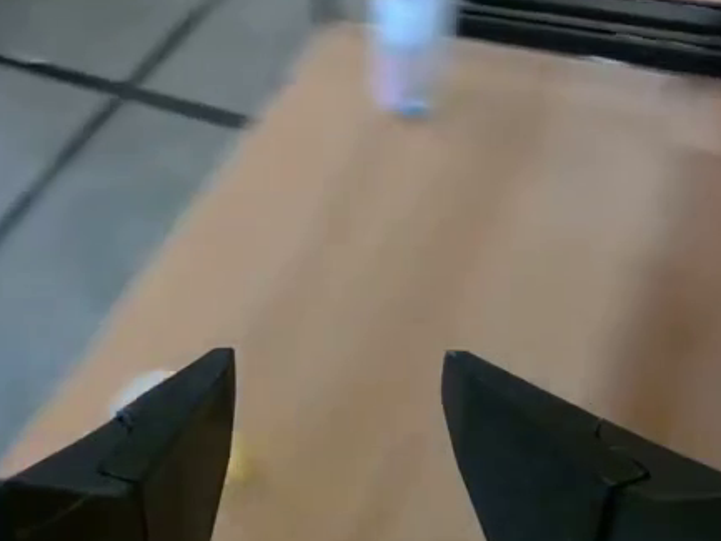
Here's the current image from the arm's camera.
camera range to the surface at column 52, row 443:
205 mm
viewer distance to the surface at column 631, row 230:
242 mm
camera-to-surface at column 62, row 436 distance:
207 mm
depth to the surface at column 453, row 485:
191 mm
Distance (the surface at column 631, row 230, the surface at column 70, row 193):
1731 mm
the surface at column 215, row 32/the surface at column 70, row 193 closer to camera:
the surface at column 70, row 193
